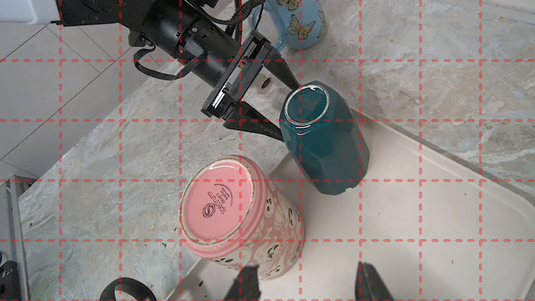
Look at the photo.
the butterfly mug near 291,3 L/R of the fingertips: Left.
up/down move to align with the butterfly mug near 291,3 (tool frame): 1.5 cm up.
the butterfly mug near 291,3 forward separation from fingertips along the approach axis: 41.6 cm.
